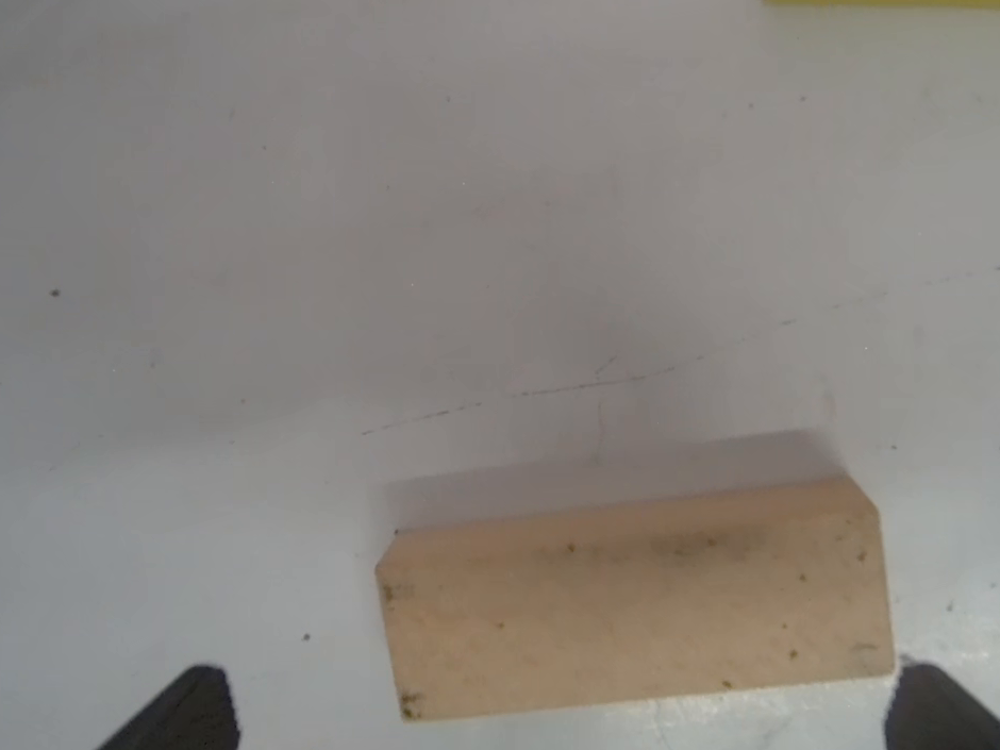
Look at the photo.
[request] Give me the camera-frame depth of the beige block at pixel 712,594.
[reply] 12 centimetres
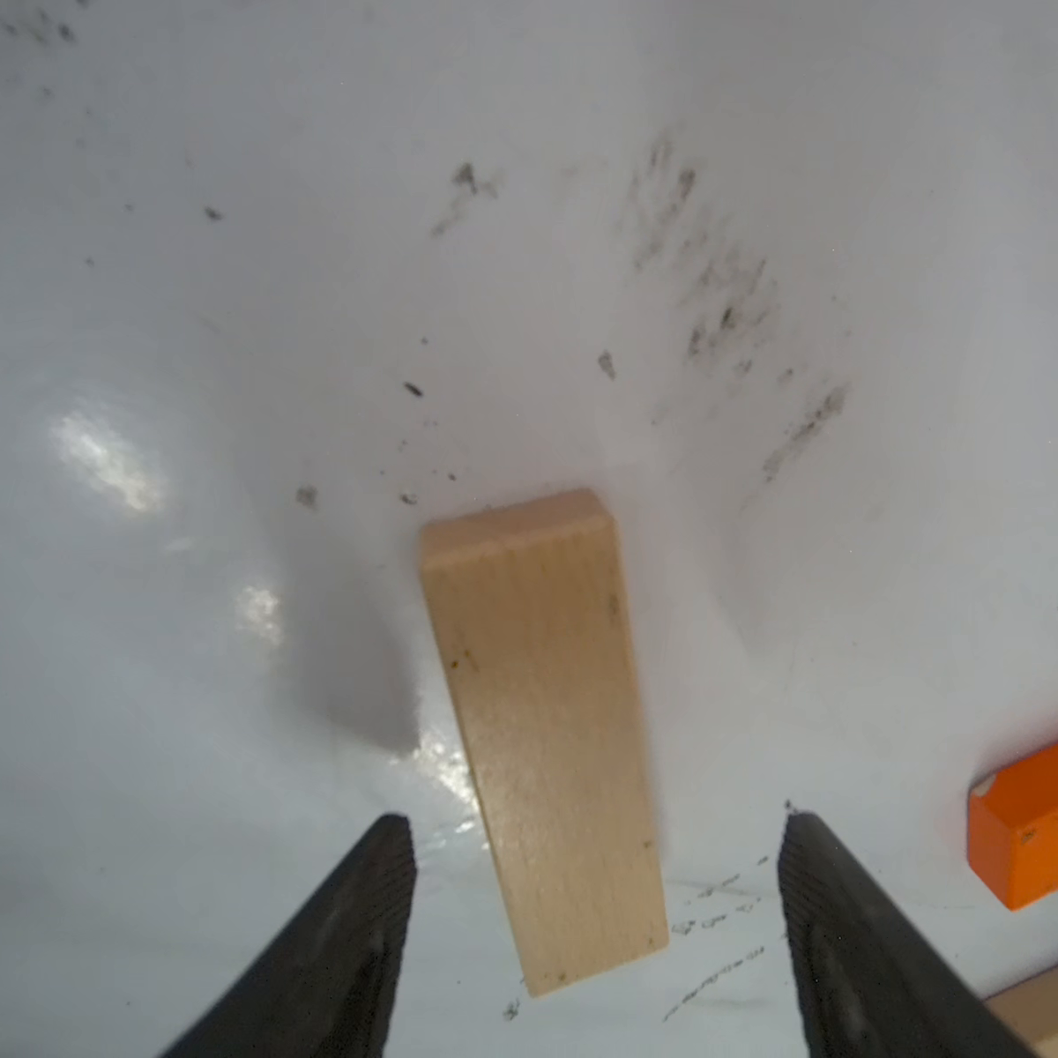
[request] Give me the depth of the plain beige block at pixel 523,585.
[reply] 9 centimetres
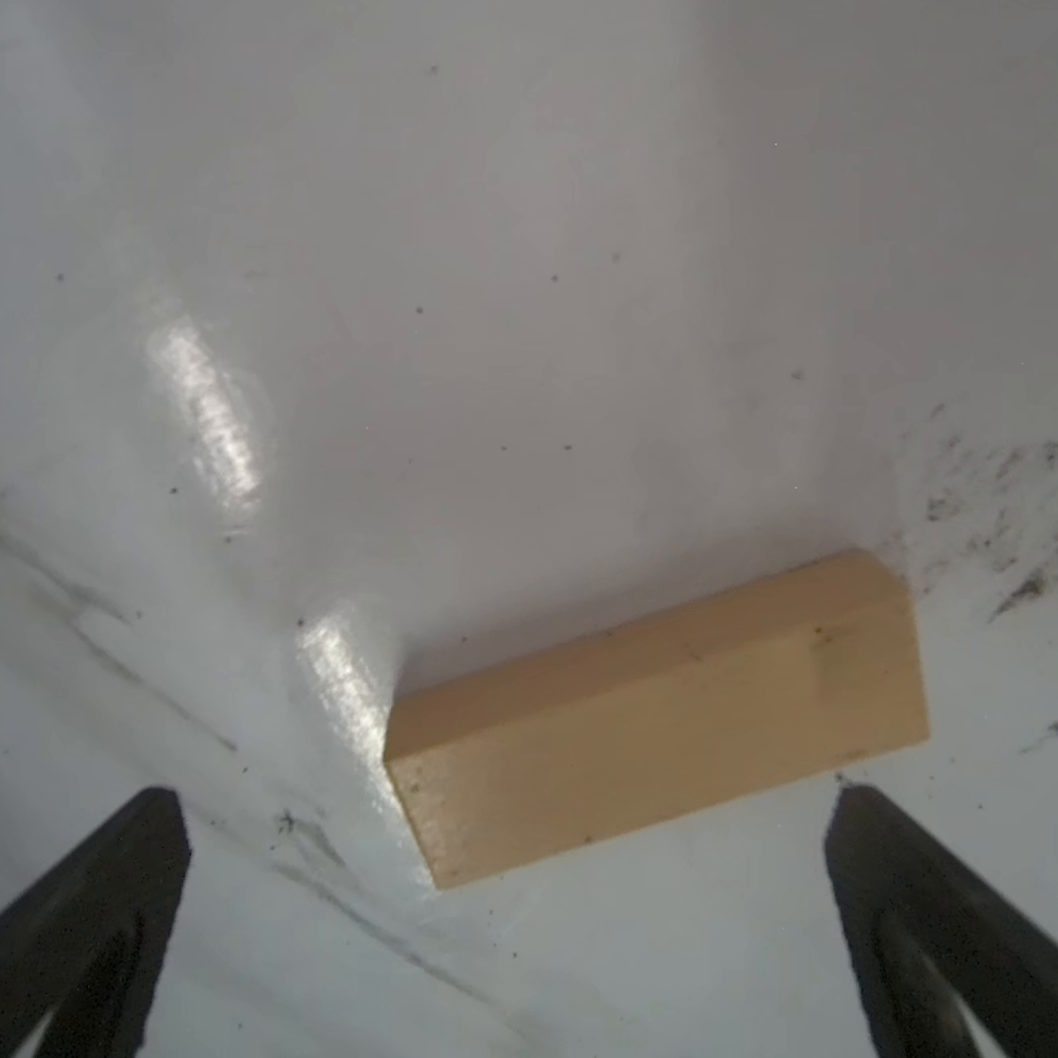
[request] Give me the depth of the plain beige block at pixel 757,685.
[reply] 11 centimetres
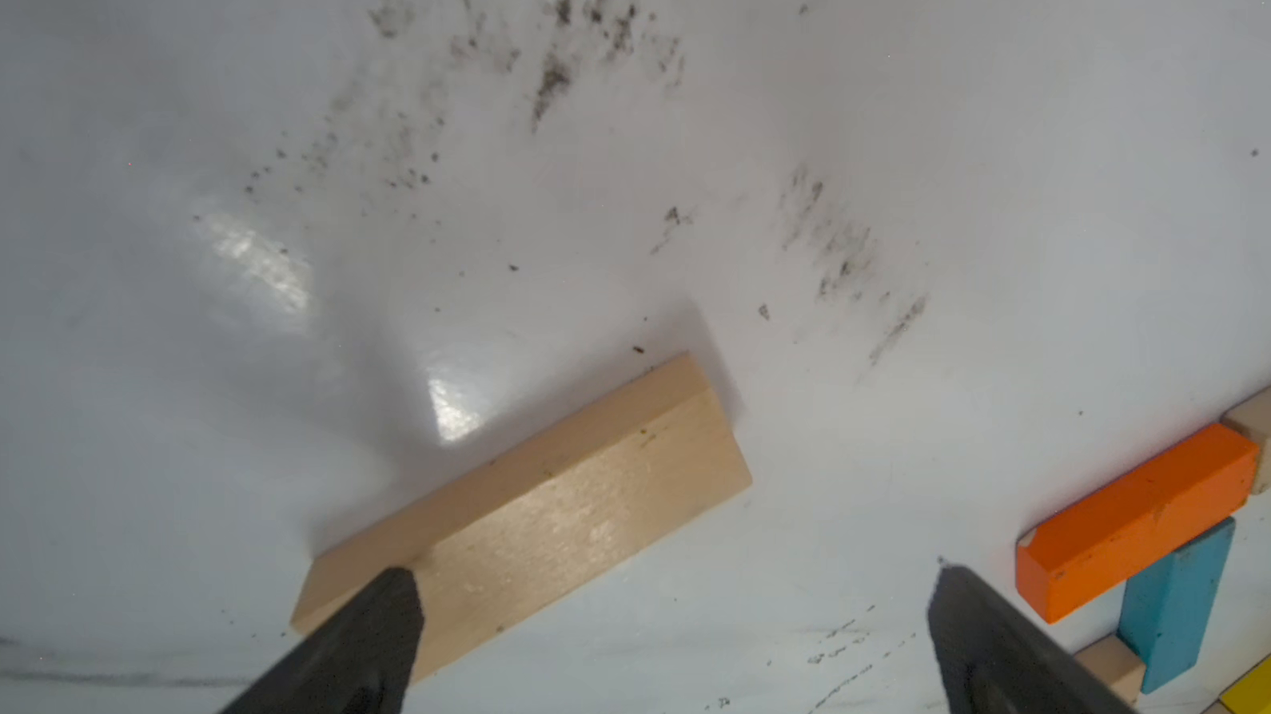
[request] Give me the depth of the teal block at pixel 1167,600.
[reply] 20 centimetres
